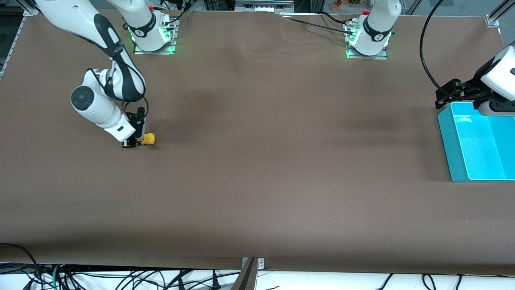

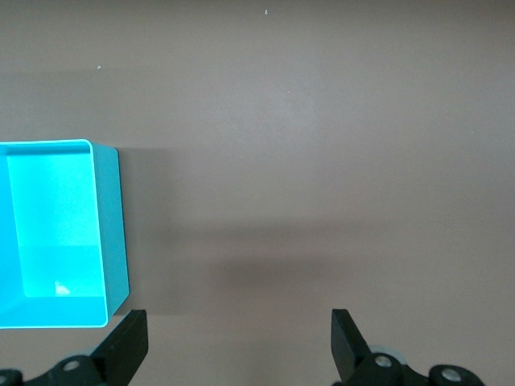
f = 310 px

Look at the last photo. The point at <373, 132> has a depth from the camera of 57.2 centimetres.
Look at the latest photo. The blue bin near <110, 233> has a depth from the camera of 55.3 centimetres.
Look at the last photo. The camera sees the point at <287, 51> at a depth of 56.0 centimetres.
